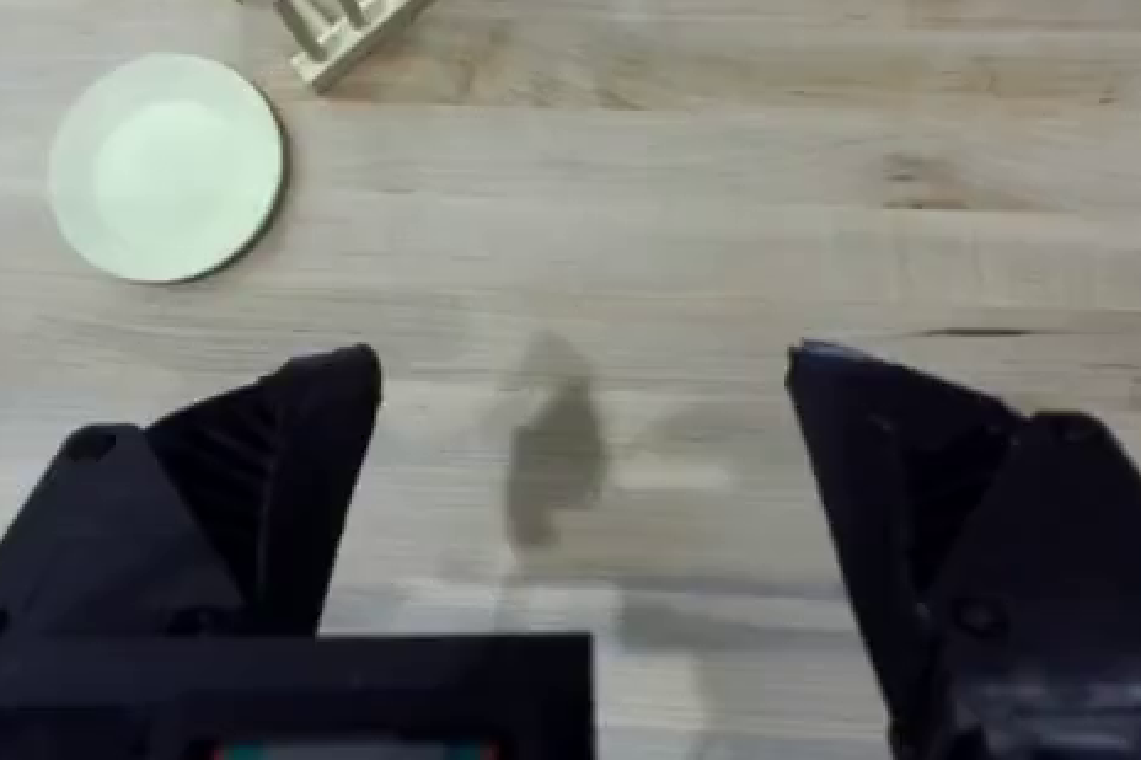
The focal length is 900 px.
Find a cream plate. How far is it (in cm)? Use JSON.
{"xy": [165, 156], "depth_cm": 44.1}
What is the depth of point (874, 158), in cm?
42.9
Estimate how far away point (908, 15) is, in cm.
44.1
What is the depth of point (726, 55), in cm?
44.2
